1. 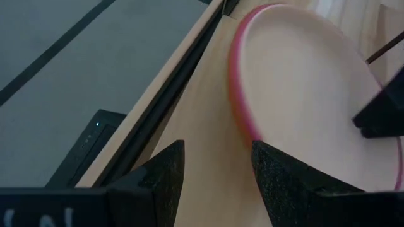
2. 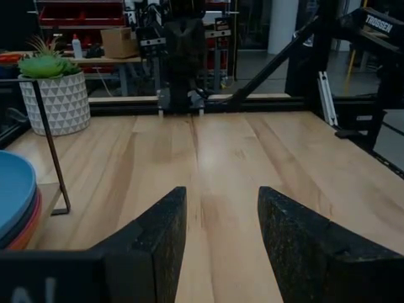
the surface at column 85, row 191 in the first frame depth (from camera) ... 4 cm
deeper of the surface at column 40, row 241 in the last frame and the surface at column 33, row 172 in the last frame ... the surface at column 40, row 241 in the last frame
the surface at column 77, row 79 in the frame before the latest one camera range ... 122 cm
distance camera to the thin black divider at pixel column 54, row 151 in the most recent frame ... 34 cm
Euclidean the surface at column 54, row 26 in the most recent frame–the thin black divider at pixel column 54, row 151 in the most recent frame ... 409 cm
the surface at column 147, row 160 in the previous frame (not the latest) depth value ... 22 cm
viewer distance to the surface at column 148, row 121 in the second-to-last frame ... 24 cm
